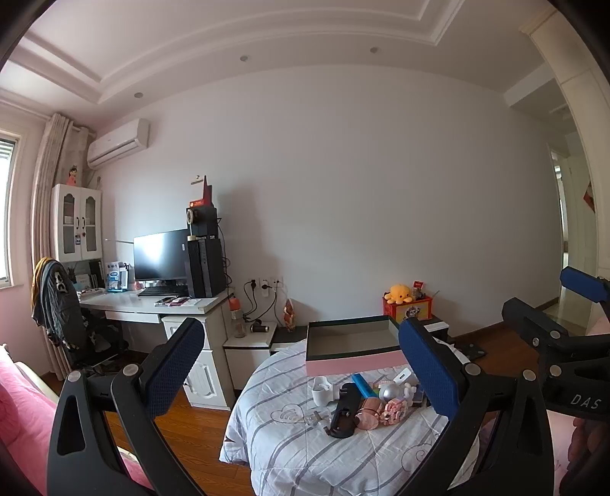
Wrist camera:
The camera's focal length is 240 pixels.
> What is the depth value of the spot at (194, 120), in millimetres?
Depth: 1670 mm.
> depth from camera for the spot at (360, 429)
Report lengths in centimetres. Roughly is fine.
Depth: 31 cm.
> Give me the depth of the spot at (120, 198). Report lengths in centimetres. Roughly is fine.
Roughly 173 cm.
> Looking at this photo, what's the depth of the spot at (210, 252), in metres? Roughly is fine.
Looks like 1.41 m.
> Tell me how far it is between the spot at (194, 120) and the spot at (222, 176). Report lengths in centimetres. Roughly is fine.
Roughly 66 cm.
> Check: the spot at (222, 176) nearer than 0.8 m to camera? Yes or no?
no
